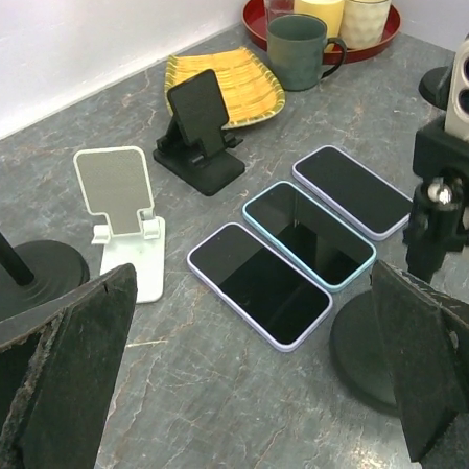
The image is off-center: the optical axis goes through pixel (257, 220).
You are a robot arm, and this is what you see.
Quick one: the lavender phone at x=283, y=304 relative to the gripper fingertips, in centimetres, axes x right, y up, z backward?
(2.7, -6.3, -24.9)

